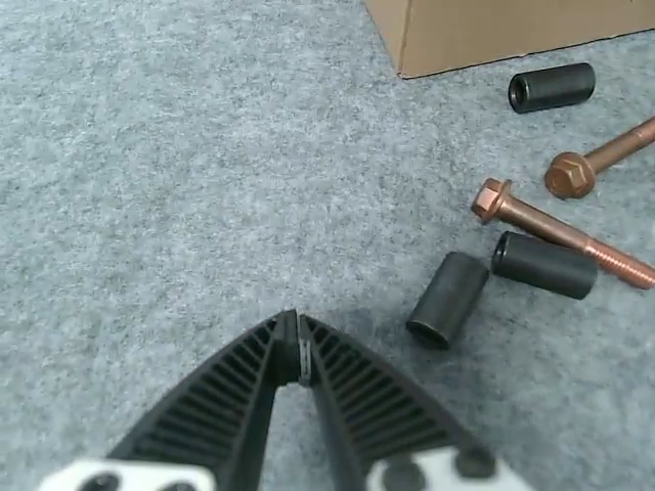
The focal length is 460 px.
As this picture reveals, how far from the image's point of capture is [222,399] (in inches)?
3.57

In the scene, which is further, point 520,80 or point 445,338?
point 520,80

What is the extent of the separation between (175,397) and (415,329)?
104mm

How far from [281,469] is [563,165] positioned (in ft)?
0.532

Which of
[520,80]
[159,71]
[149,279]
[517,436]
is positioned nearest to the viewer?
[517,436]

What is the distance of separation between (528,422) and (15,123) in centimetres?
26.6

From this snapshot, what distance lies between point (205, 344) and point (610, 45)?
254 millimetres

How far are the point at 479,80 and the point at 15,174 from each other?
23.0 centimetres

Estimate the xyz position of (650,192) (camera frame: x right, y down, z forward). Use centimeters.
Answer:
(14.3, -2.3, 20.4)

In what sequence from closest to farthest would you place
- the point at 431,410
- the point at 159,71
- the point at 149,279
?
the point at 431,410 < the point at 149,279 < the point at 159,71

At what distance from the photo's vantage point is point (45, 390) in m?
0.171

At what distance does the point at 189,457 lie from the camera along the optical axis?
7.6 cm

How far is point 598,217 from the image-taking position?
199 mm

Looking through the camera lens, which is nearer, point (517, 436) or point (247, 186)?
point (517, 436)

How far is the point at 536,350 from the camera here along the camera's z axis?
0.174m

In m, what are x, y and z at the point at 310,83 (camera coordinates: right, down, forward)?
(-0.008, -0.084, 0.239)

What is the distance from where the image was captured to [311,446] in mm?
160

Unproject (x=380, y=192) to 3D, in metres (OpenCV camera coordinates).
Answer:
(0.024, -0.024, 0.207)

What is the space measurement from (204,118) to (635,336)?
8.25 inches

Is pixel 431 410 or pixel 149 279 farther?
pixel 149 279

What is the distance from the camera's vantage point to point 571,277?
6.76 inches

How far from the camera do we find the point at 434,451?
75 millimetres

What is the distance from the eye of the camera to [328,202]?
0.206 m
